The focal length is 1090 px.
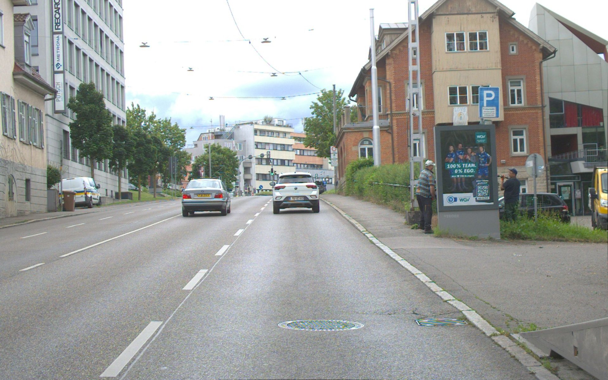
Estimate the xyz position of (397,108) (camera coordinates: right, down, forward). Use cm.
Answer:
(643, -520, 7323)

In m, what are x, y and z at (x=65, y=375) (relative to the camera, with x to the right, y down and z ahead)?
(-1.79, 1.43, 8.21)

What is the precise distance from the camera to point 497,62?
71.4 meters

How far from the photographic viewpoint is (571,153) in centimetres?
7713

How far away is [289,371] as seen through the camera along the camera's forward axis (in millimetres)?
8402

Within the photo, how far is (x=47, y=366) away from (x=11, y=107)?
125ft

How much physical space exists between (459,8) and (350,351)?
64.5m

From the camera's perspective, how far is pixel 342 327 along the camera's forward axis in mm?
10769

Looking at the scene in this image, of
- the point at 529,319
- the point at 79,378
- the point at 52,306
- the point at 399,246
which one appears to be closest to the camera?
the point at 79,378

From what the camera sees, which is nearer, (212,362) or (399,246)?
(212,362)

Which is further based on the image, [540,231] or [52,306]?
[540,231]

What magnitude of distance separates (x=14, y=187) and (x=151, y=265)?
28.7m

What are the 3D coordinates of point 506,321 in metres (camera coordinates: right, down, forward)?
(2.09, 1.38, 11.12)

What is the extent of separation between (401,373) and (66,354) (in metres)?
2.87

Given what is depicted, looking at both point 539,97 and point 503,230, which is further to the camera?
point 539,97

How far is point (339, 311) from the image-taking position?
12.0 meters

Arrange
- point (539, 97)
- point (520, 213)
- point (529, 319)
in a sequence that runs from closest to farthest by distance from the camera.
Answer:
point (529, 319) → point (520, 213) → point (539, 97)

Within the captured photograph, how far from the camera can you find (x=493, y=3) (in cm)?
7160

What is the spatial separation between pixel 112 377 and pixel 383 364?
7.04 ft

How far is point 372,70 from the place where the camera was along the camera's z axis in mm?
73088

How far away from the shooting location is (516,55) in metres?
72.8

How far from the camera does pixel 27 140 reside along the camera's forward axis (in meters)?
47.4

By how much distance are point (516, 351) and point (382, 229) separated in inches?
744
